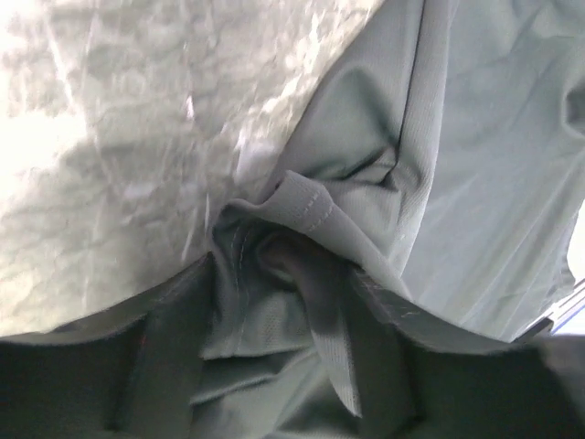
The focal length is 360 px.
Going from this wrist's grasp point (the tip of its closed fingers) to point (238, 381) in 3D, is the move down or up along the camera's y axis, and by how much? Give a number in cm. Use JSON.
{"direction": "down", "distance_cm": 4.7}

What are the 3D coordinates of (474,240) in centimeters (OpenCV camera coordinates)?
(14.5, 1.5, 28.1)

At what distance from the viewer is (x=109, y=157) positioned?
118mm

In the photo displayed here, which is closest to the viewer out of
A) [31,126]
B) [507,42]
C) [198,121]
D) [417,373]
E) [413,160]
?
[417,373]

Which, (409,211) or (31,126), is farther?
(409,211)

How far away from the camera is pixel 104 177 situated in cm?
11.9

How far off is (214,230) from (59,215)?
5.4 cm

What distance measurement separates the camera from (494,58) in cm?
20.5

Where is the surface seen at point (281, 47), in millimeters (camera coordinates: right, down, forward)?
(-3, -66, 135)

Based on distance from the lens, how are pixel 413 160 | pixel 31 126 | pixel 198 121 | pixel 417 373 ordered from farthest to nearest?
1. pixel 413 160
2. pixel 198 121
3. pixel 31 126
4. pixel 417 373

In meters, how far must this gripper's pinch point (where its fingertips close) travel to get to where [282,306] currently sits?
0.018

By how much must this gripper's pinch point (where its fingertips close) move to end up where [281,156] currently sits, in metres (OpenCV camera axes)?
(0.002, -0.045, 0.004)

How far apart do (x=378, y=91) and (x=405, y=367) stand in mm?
117

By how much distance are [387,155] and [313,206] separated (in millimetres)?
52

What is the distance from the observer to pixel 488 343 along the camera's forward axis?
2.51 inches

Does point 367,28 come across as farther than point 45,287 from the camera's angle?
Yes

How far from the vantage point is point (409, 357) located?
6.0cm

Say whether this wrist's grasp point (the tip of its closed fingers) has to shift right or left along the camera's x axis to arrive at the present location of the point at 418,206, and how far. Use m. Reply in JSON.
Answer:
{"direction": "right", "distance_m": 0.063}

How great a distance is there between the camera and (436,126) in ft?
0.509

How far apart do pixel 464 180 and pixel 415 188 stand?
0.334 feet

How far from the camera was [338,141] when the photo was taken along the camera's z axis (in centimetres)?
15.4

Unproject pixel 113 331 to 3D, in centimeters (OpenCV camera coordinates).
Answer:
(-3.6, 2.2, 7.1)

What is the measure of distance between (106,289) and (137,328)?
0.228 feet

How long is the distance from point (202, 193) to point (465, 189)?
0.186m

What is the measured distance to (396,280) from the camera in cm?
14.6

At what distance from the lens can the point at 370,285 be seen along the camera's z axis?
0.356 feet

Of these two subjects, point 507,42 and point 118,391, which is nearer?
point 118,391
